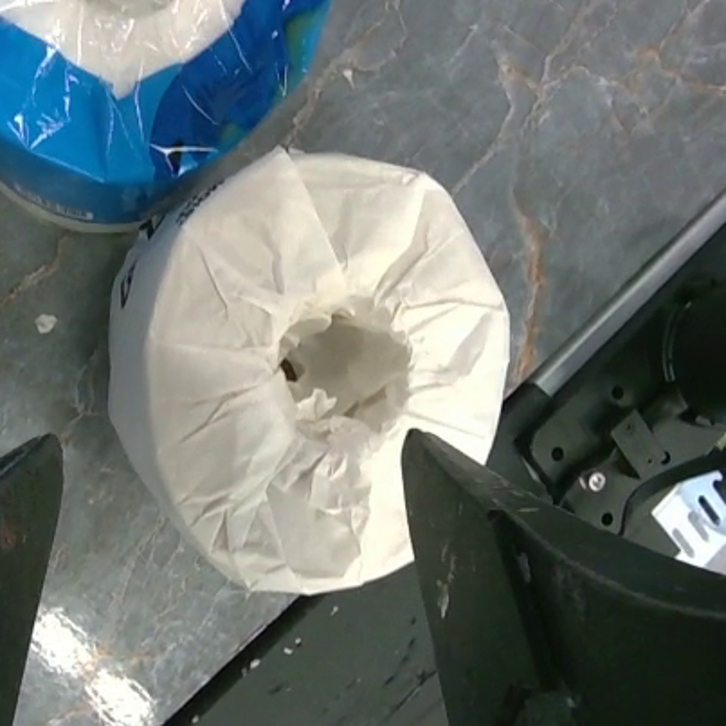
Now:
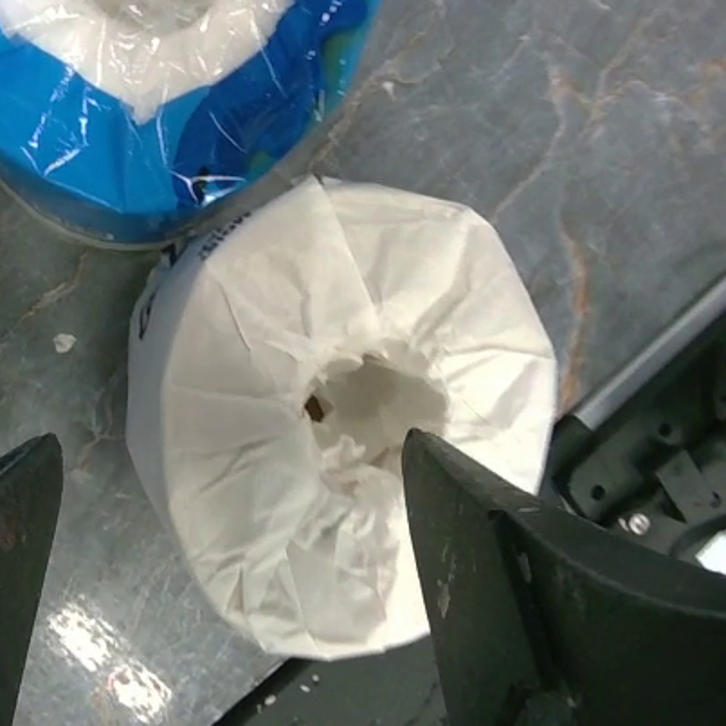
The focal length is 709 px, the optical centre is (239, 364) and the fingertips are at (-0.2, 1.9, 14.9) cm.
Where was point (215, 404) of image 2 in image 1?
[197, 356]
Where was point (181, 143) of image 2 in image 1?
[157, 117]
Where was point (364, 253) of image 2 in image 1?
[330, 215]
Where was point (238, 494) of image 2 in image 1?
[220, 440]
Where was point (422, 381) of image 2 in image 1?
[386, 334]
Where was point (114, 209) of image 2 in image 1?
[96, 180]
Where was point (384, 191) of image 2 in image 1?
[346, 159]
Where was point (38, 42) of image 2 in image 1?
[22, 24]
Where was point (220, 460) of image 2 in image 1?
[203, 408]
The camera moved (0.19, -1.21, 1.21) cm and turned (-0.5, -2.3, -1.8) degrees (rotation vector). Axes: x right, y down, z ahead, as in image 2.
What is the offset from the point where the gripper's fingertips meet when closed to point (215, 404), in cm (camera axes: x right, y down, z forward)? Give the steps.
In image 1: (197, 356)
Lens distortion: small
Without the rotation = (197, 356) rotated by (0.5, 2.3, 1.8) degrees = (226, 349)
Disparity in y = 349 - 404 = -55 px
Pixels from centre = 349 - 364 = -15 px
Depth = (focal length × move down - pixels from centre × move ahead) / disparity = (709 × (-1.21) - (-15) × 1.21) / (-55) = (-857.89 - (-18.15)) / (-55) = -839.74 / (-55) = 15.3 cm
Right of the camera = (x - centre x) × depth / focal length = (215 - 239) × 15.3 / 709 = -0.5 cm
Down from the camera = (y - centre y) × depth / focal length = (404 - 364) × 15.3 / 709 = 0.9 cm
Offset = (right, down, depth) - fingertips = (-0.5, 0.9, 15.3) - (-0.2, 1.9, 14.9) = (-0.3, -1.0, 0.4) cm
Would closing now pinch that exact spot? maybe
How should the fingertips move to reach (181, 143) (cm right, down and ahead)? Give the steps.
In image 1: (157, 117)
Lens distortion: small
Without the rotation = (157, 117) rotated by (0.5, 2.3, 1.8) degrees = (193, 109)
Disparity in y = 109 - 143 = -34 px
Pixels from centre = 109 - 364 = -255 px
Depth = (focal length × move down - pixels from centre × move ahead) / disparity = (709 × (-1.21) - (-255) × 1.21) / (-34) = (-857.89 - (-308.55)) / (-34) = -549.34 / (-34) = 16.2 cm
Right of the camera = (x - centre x) × depth / focal length = (181 - 239) × 16.2 / 709 = -1.3 cm
Down from the camera = (y - centre y) × depth / focal length = (143 - 364) × 16.2 / 709 = -5.0 cm
Offset = (right, down, depth) - fingertips = (-1.3, -5.0, 16.2) - (-0.2, 1.9, 14.9) = (-1.1, -6.9, 1.3) cm
Would closing now pinch that exact spot? no
